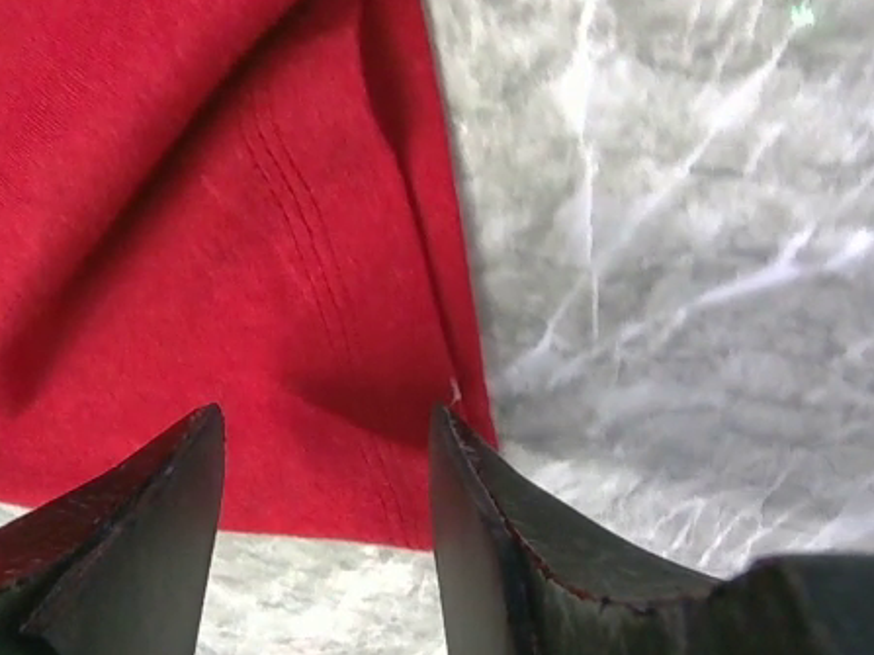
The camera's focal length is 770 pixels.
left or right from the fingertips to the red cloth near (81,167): Left.
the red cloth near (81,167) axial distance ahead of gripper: 1.2 inches.
